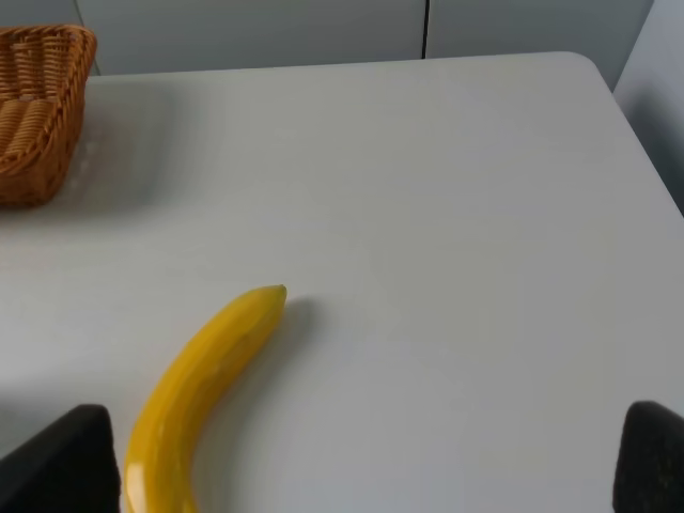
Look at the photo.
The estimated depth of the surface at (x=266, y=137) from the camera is 580 mm.
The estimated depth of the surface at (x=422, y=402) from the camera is 406 mm.
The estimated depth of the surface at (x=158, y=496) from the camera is 323 mm.
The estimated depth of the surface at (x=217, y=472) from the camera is 375 mm.
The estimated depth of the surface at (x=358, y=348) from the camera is 432 mm.
